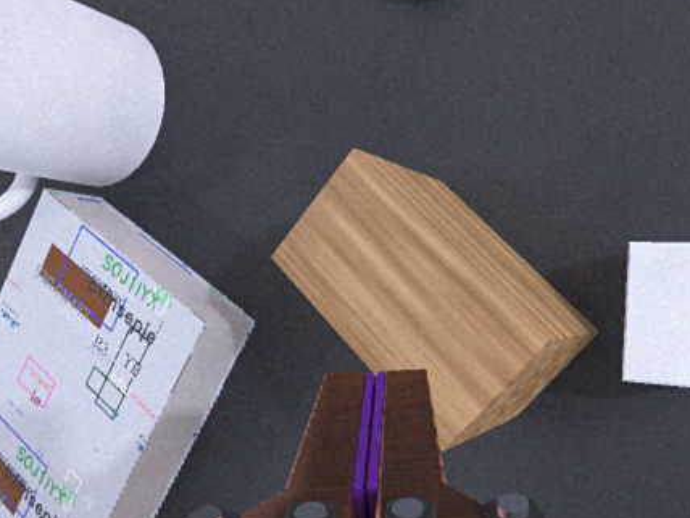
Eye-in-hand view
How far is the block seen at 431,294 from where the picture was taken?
214 mm.
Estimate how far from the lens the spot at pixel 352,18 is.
317 mm.
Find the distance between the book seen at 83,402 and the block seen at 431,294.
200 mm.
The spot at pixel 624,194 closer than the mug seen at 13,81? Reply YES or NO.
YES.
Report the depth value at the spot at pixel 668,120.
247 mm.
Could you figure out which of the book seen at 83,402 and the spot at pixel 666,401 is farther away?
The book seen at 83,402.
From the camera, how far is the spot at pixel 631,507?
246 mm.
